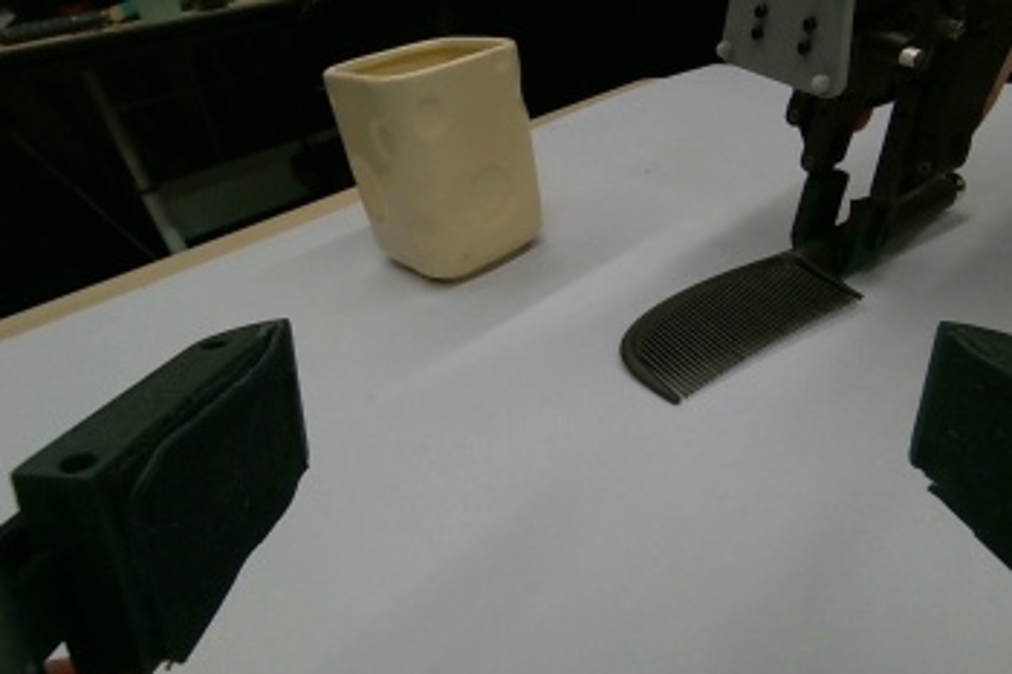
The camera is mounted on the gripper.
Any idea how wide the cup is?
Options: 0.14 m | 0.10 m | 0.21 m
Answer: 0.10 m
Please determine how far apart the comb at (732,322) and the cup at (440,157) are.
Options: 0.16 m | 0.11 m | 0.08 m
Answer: 0.16 m
